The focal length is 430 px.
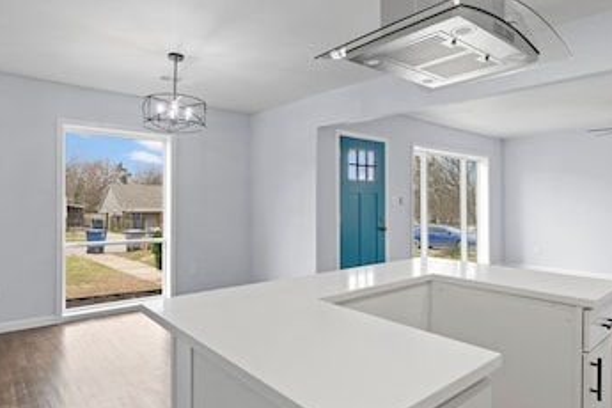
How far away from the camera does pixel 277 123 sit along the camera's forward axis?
212 inches

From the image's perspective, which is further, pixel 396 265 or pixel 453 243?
pixel 453 243

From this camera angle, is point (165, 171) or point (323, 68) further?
point (165, 171)

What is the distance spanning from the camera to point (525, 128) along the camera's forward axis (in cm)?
701

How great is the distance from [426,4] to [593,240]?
23.6ft

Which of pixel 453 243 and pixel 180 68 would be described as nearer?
pixel 180 68

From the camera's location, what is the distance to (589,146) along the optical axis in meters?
7.19

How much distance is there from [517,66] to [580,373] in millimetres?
1181

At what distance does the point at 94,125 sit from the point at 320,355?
14.0 ft

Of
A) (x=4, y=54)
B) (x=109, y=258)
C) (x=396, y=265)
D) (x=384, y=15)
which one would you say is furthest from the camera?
(x=109, y=258)

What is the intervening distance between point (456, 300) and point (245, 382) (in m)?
1.35

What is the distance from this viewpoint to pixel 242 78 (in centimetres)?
419

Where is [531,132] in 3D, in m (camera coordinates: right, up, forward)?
(3.70, 1.21, 7.39)

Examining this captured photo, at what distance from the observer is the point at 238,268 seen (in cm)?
571

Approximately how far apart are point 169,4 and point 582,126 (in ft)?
21.6

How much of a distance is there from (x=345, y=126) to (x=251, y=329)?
414 centimetres

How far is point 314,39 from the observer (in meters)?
3.22

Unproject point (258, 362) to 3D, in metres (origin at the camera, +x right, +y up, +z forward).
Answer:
(-0.12, -0.38, 1.05)

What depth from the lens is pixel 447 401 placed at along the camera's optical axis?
0.98m

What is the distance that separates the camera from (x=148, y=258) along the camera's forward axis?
5.06m

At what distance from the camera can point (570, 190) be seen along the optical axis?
743cm

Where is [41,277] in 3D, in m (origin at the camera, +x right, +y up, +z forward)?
(-2.66, -0.73, 4.15)

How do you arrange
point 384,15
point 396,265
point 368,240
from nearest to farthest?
1. point 384,15
2. point 396,265
3. point 368,240
